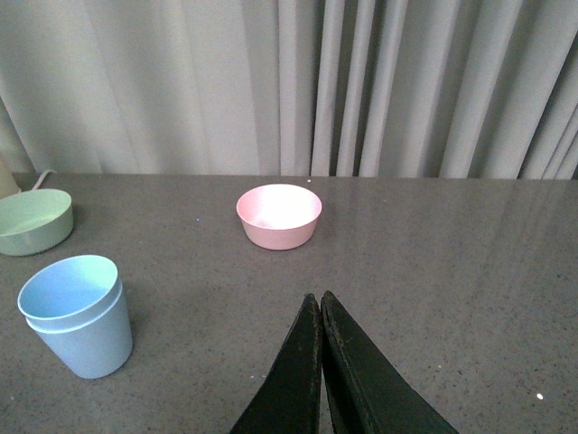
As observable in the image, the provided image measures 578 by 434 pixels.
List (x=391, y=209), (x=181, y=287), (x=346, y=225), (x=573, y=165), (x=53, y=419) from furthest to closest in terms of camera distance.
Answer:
(x=573, y=165), (x=391, y=209), (x=346, y=225), (x=181, y=287), (x=53, y=419)

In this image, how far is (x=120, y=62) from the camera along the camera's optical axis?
582 millimetres

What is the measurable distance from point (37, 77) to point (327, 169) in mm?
531

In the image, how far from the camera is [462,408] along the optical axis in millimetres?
308

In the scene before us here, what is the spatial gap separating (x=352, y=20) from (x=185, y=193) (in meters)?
0.385

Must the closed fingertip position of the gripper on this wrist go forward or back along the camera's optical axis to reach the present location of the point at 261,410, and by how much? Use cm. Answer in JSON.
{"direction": "back", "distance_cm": 4.0}

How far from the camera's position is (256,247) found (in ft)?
1.636

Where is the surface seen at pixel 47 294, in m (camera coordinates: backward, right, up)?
(-0.320, -0.217, -0.066)

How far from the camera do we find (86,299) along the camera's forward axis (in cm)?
34.9

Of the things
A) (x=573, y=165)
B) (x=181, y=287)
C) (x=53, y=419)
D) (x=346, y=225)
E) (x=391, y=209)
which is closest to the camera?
(x=53, y=419)

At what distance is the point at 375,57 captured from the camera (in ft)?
1.864

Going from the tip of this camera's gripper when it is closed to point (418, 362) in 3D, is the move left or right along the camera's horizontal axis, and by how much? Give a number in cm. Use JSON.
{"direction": "right", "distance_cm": 11.8}

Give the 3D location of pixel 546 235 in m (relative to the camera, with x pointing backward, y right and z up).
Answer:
(-0.524, 0.379, -0.021)

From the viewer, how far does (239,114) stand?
2.031ft

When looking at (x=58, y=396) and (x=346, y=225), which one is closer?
(x=58, y=396)

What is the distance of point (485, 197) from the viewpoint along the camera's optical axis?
616 millimetres

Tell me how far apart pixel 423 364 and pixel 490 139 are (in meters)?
0.485

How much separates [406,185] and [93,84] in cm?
57.6

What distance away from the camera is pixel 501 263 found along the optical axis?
470mm

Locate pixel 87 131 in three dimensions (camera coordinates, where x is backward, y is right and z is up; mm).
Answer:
(-671, -380, 169)

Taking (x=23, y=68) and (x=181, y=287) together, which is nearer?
(x=181, y=287)

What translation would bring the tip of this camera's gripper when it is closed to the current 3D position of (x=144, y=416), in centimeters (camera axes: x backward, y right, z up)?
(-20.3, -13.1, -14.3)

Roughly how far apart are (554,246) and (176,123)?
25.13 inches

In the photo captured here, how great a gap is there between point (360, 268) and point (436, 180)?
1.024 ft

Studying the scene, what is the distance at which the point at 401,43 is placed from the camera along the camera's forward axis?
54.7cm

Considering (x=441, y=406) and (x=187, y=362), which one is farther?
(x=187, y=362)

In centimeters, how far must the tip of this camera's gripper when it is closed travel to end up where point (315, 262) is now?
37.2
